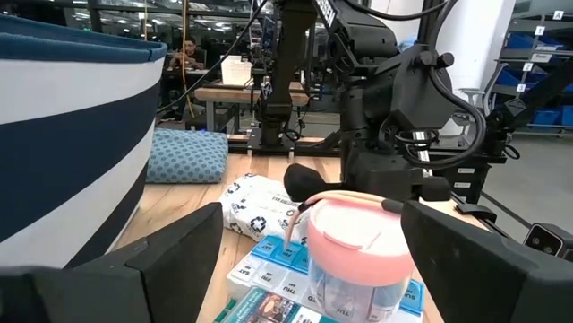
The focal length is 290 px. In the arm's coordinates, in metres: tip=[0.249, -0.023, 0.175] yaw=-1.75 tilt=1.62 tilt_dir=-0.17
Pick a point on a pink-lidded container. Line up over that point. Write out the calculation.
Pink-lidded container: at (359, 251)
Going straight down, the gripper lands: below the image
Offset right in the image ≈ 0.043 m
Offset up in the image ≈ 0.077 m
Image right, in the arm's axes = (cos(yaw), sin(yaw)) = (cos(-1.75), sin(-1.75)) = (-0.178, -0.984)
Image up, in the arm's axes = (-sin(yaw), cos(yaw)) = (0.984, -0.178)
Move = offset right × image right + offset up × image up = 0.043 × (-0.178, -0.984) + 0.077 × (0.984, -0.178) = (0.068, -0.056) m
Target = tip + move = (0.249, -0.023) + (0.068, -0.056) = (0.317, -0.079) m
Length of the move = √(0.068² + (-0.056)²) = 0.088 m
Lined up already (within 0.02 m)? 0.088 ≥ 0.02, so no
